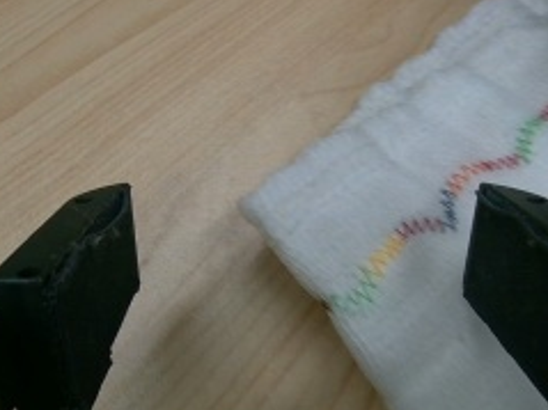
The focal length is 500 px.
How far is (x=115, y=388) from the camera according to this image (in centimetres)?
11.1

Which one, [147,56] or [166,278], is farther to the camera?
[147,56]

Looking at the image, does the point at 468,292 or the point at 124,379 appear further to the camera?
the point at 124,379

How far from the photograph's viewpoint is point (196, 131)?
14.3cm

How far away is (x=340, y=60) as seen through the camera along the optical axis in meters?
0.16

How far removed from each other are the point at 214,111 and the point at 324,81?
0.03m

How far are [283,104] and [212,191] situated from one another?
0.04 m

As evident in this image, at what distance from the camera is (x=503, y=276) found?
3.26 inches

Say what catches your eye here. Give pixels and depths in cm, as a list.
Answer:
- cloth [517,127]: 12.0 cm

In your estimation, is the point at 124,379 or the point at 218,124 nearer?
the point at 124,379

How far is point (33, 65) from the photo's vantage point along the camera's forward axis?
15.2 centimetres

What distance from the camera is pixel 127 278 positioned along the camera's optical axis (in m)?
0.09

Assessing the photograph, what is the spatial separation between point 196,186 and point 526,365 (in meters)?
0.09

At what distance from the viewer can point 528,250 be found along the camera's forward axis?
0.252ft

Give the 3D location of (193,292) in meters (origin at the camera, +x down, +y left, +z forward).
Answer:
(0.022, 0.020, 0.122)

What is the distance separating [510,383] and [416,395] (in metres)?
0.02

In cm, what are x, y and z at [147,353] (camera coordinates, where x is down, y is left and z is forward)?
(3.5, 3.0, 11.5)

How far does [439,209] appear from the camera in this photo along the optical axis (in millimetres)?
105
